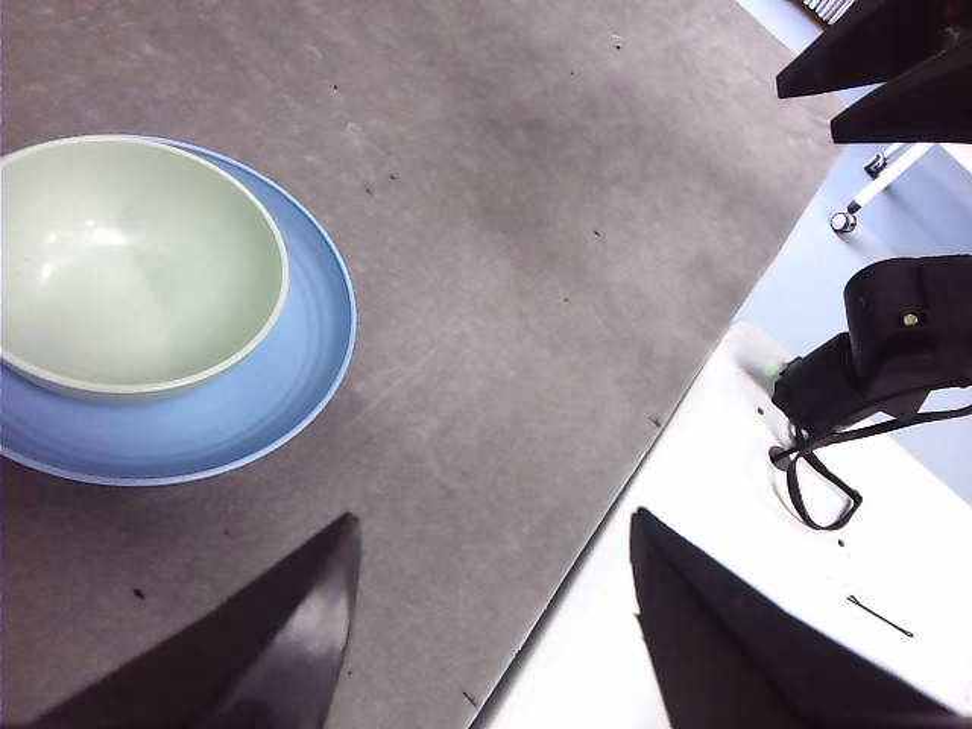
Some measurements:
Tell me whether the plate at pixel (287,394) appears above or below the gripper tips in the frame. above
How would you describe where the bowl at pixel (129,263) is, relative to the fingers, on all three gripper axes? 6.9 inches to the left, 0.0 inches up and 8.7 inches forward
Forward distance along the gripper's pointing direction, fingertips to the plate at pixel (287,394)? 7.6 inches
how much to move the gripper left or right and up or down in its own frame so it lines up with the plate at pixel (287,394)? 3.9 inches to the left and 2.2 inches down
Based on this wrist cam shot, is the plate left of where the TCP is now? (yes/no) yes
